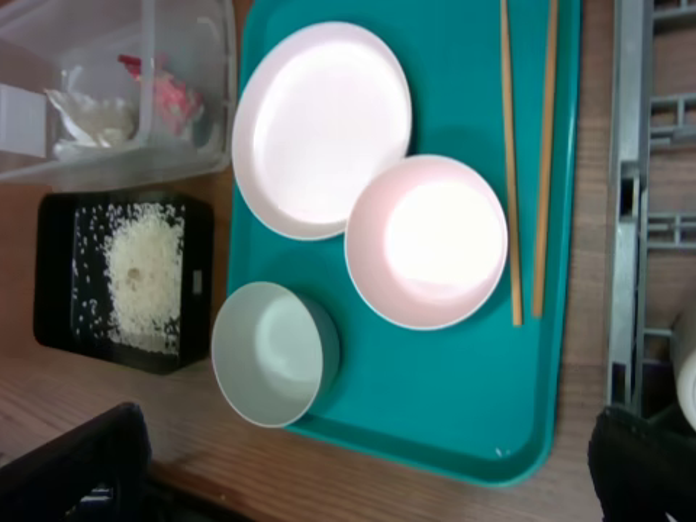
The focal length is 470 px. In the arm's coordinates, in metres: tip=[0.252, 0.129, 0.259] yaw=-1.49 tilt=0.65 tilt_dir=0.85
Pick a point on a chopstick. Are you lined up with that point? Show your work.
Chopstick: pixel (514, 287)
Where the gripper would land if it went straight down: (542, 317)
Gap right in the picture ≈ -0.018 m
Gap up in the picture ≈ 0.021 m
Picture right, in the arm's axes = (cos(yaw), sin(yaw)) = (cos(-1.49), sin(-1.49)) = (0.081, -0.997)
Picture up, in the arm's axes = (-sin(yaw), cos(yaw)) = (0.997, 0.081)
Move = gap right × picture right + gap up × picture up = -0.018 × (0.081, -0.997) + 0.021 × (0.997, 0.081) = (0.019, 0.020) m
Goal = tip + move = (0.252, 0.129) + (0.019, 0.020) = (0.271, 0.149) m
Length of the move = √(0.019² + 0.020²) = 0.028 m
Lined up (within 0.02 m)? 0.028 ≥ 0.02, so no
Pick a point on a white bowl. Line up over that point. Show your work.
White bowl: pixel (276, 340)
Where the gripper would land if it went straight down: (542, 317)
Gap right in the picture ≈ -0.236 m
Gap up in the picture ≈ -0.034 m
Picture right, in the arm's axes = (cos(yaw), sin(yaw)) = (cos(-1.49), sin(-1.49)) = (0.081, -0.997)
Picture up, in the arm's axes = (-sin(yaw), cos(yaw)) = (0.997, 0.081)
Move = gap right × picture right + gap up × picture up = -0.236 × (0.081, -0.997) + (-0.034) × (0.997, 0.081) = (-0.053, 0.233) m
Goal = tip + move = (0.252, 0.129) + (-0.053, 0.233) = (0.199, 0.362) m
Length of the move = √((-0.053)² + 0.233²) = 0.239 m
Lined up before moving (within 0.02 m)? 0.239 ≥ 0.02, so no
